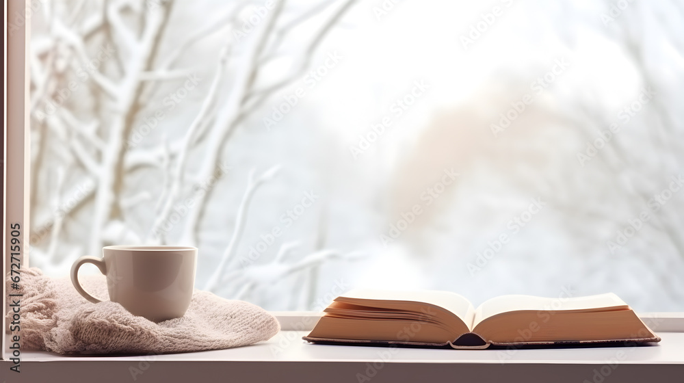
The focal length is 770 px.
Query: Give me the longest visible dimension of the open book at pixel (479, 320). Round it. Answer in a sentence.
Result: The true length of the open book at pixel (479, 320), not its pixel size, is 12 inches.
Query: The mug rim at pixel (148, 247) is how far from the camera? Round it. Answer in a sentence.
Result: Looking through the camera, the mug rim at pixel (148, 247) is about 29 inches away.
Query: If you measured the white ceramic mug at pixel (145, 279) with a tape, what would you get along its longest side? Round it. Answer in a sentence.
Result: Judging from the image, the white ceramic mug at pixel (145, 279) is about 4 inches long.
